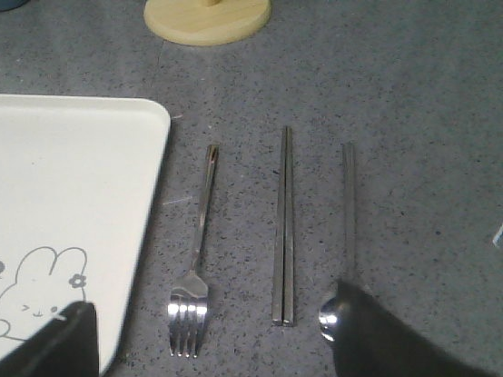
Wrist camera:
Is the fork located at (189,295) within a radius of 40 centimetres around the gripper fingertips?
Yes.
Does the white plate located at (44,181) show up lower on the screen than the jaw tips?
No.
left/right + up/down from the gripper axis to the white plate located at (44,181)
Move 14.1 centimetres to the left and 3.9 centimetres down.
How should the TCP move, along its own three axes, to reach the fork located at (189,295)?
The hand-frame displacement from the fingertips to the fork located at (189,295) is 1.8 centimetres to the left, 8.7 centimetres down and 15.8 centimetres forward.
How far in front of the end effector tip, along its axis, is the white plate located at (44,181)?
That'd be 25.5 centimetres.
